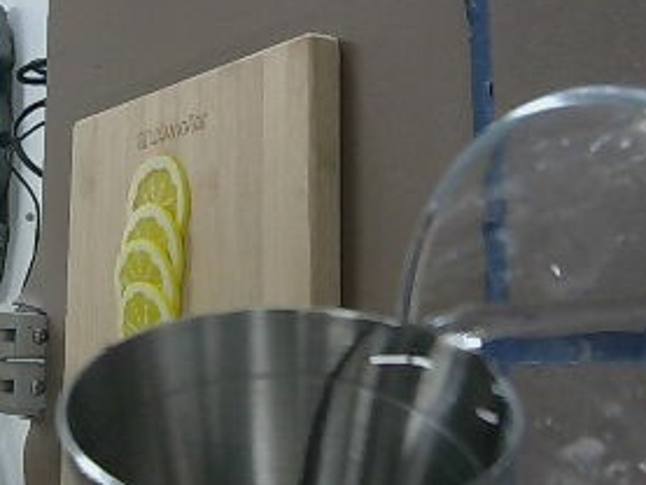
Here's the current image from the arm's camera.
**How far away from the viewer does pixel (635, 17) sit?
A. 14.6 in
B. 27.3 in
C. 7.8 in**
A

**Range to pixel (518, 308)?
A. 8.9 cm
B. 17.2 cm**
B

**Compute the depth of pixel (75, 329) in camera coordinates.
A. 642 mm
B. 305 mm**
A

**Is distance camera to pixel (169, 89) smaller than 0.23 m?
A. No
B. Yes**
A

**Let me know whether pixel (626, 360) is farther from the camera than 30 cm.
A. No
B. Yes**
A

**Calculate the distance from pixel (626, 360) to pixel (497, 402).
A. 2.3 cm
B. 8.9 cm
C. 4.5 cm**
A

